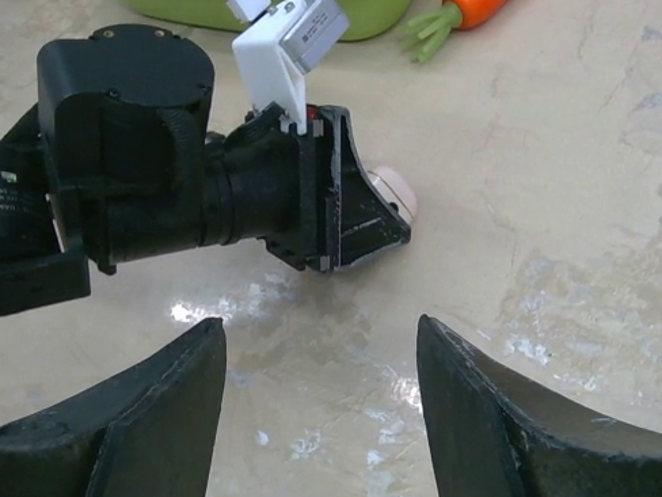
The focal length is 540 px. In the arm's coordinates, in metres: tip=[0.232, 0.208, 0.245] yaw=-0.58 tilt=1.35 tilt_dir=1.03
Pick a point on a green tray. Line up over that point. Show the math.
Green tray: at (375, 4)
Spot straight below the gripper: (388, 445)
Offset right in the picture ≈ 0.014 m (measured in the arm's xy plane; from this camera angle, the point appears left of the landing spot)
Offset up in the picture ≈ 0.334 m
Picture right, in the arm's axes = (cos(yaw), sin(yaw)) = (cos(-0.58), sin(-0.58)) = (0.836, -0.548)
Picture up, in the arm's axes = (-sin(yaw), cos(yaw)) = (0.548, 0.836)
Move = offset right × picture right + offset up × picture up = 0.014 × (0.836, -0.548) + 0.334 × (0.548, 0.836) = (0.195, 0.272) m
Goal = tip + move = (0.232, 0.208) + (0.195, 0.272) = (0.427, 0.480) m
Distance to move = √(0.195² + 0.272²) = 0.335 m
Already lined up (within 0.02 m)? 0.335 ≥ 0.02, so no
